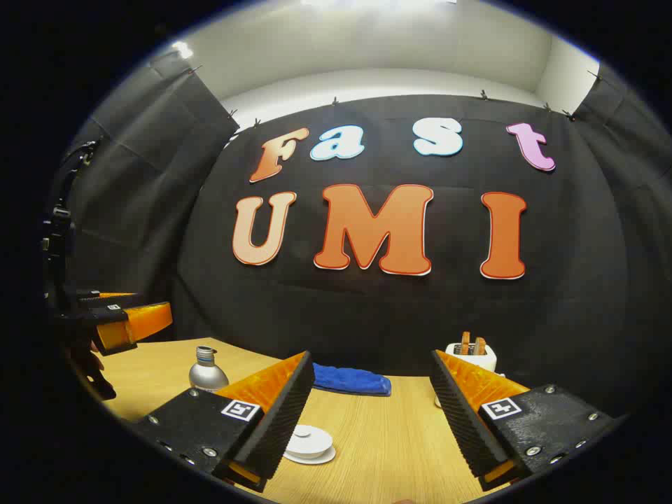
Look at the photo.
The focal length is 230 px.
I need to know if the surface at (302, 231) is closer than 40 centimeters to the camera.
No
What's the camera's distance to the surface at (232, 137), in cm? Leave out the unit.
119.2
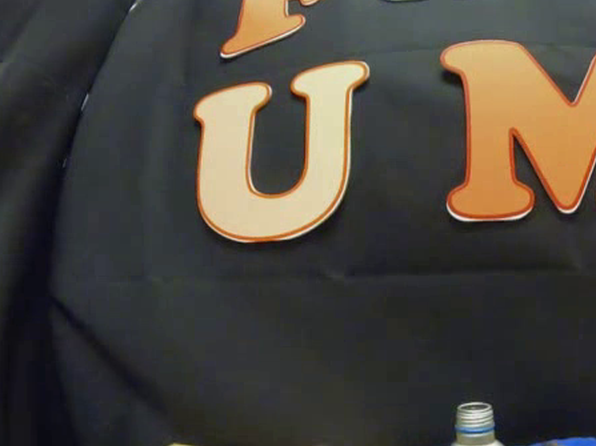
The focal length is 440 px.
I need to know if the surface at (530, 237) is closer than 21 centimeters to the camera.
No
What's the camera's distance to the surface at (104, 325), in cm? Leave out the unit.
75.9
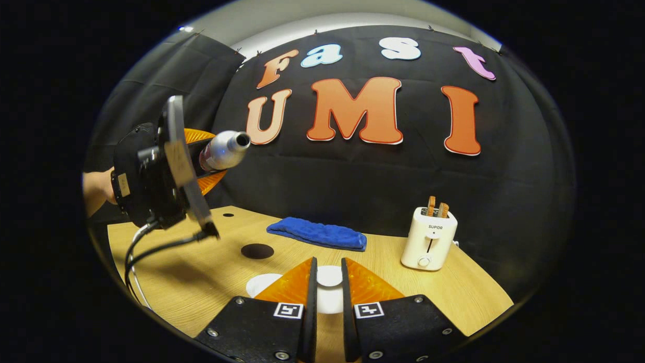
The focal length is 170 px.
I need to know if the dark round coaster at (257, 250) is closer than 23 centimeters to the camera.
No
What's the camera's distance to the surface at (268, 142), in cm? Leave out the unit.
74.6
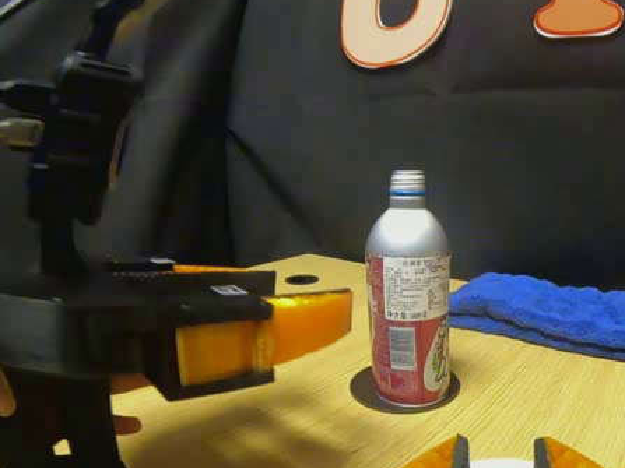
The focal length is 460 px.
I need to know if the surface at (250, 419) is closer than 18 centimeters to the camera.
No
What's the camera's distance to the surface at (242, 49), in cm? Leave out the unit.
106.7
